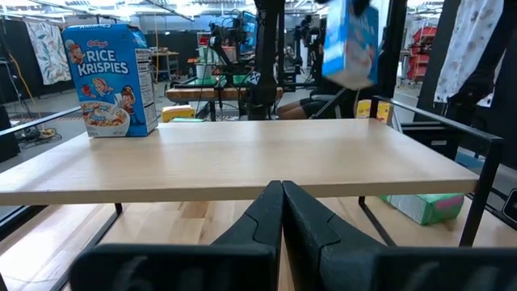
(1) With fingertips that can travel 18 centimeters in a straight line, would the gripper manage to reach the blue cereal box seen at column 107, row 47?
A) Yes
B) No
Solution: B) No
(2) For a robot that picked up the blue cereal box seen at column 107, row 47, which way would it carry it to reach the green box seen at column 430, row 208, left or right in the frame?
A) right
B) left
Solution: A) right
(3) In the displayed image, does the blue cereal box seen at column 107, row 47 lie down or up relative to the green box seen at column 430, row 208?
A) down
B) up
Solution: B) up
